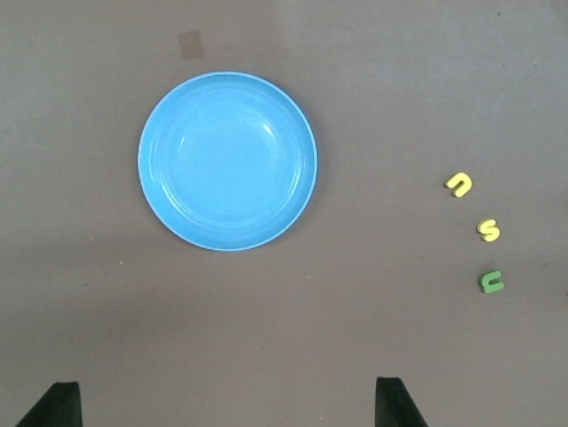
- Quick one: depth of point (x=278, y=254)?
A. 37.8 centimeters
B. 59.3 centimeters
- B.
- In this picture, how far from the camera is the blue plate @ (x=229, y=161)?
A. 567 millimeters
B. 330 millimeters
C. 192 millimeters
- A.
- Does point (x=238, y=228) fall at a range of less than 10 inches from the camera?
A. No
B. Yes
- A.
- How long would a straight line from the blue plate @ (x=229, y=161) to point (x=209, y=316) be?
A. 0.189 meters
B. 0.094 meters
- A.
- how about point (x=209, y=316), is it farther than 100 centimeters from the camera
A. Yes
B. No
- B.
